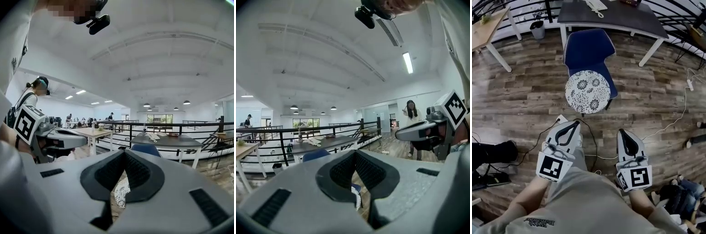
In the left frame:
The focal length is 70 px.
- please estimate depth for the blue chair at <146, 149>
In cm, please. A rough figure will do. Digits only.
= 76
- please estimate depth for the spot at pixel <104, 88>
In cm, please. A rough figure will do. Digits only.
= 326
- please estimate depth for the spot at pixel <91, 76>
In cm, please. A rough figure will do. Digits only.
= 249
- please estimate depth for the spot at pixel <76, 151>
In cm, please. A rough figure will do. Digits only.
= 218
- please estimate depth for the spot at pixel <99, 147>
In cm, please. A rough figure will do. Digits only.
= 255
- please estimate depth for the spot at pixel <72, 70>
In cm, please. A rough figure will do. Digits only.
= 183
